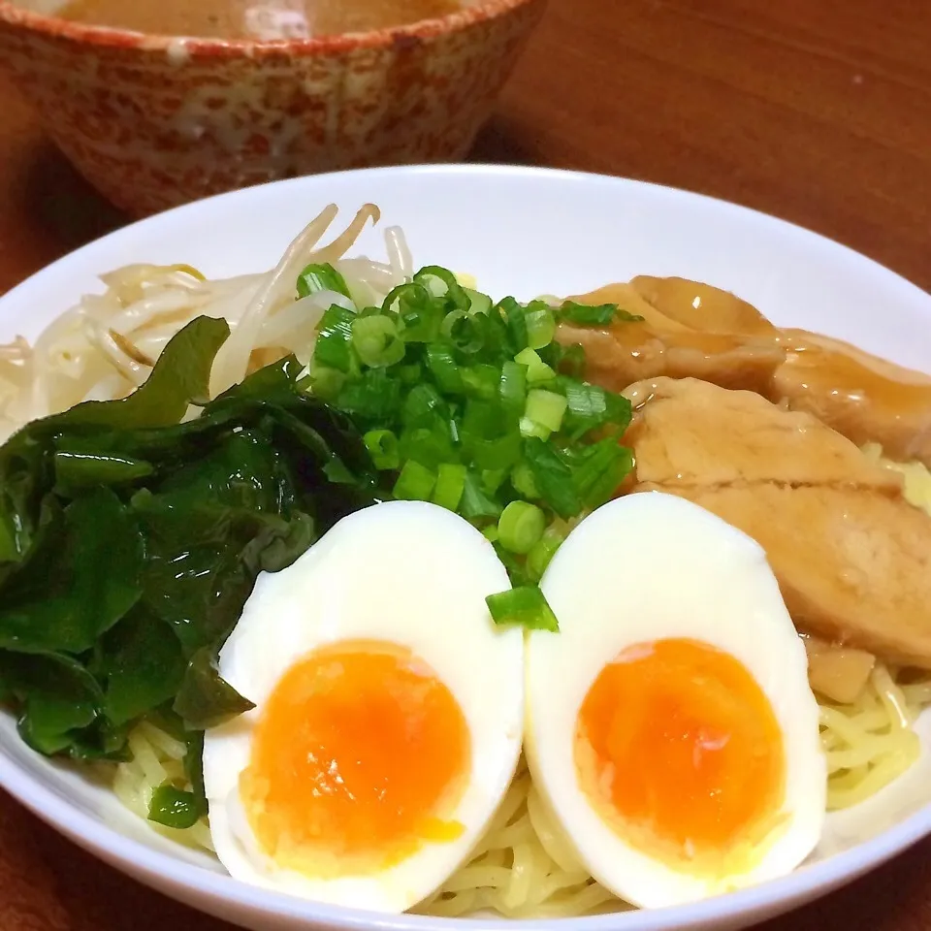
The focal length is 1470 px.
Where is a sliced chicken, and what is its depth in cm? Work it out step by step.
Location: (738, 440)
Opposite edges: (633, 419), (899, 475)
Apparent size = sqrt((899 - 633)^2 + (475 - 419)^2) = 272 px
Physical size ≈ 4.1 cm
Distance from the camera = focal length * physical size / apparent size = 1470 * 4.1 / 272 = 22.2 cm
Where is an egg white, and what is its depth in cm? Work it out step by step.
Location: (656, 602)
Opposite edges: (641, 495), (696, 896)
Apparent size = sqrt((696 - 641)^2 + (896 - 495)^2) = 405 px
Physical size ≈ 5.4 cm
Distance from the camera = focal length * physical size / apparent size = 1470 * 5.4 / 405 = 19.6 cm
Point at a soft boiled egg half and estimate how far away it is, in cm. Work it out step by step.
Location: (367, 714)
Opposite edges: (311, 897), (431, 504)
Apparent size = sqrt((431 - 311)^2 + (897 - 504)^2) = 411 px
Physical size ≈ 5.3 cm
Distance from the camera = focal length * physical size / apparent size = 1470 * 5.3 / 411 = 19.0 cm
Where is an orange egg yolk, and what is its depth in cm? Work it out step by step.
Location: (356, 761)
Opposite edges: (280, 864), (424, 662)
Apparent size = sqrt((424 - 280)^2 + (864 - 662)^2) = 248 px
Physical size ≈ 3.1 cm
Distance from the camera = focal length * physical size / apparent size = 1470 * 3.1 / 248 = 18.4 cm
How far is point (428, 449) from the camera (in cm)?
21.5
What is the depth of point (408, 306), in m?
0.228
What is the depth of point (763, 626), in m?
0.200
